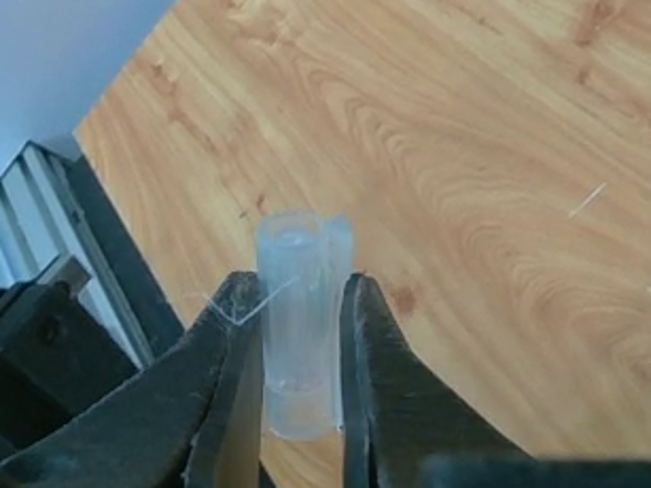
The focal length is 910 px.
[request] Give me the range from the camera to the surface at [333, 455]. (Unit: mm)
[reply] 461mm
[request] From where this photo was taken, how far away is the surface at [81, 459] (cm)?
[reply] 7.7cm
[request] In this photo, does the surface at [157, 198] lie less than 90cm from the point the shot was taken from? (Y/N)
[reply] Y
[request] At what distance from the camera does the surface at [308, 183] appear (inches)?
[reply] 21.0in
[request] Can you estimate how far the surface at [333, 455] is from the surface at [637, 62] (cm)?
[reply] 24.0cm
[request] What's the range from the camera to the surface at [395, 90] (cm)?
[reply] 51.5cm
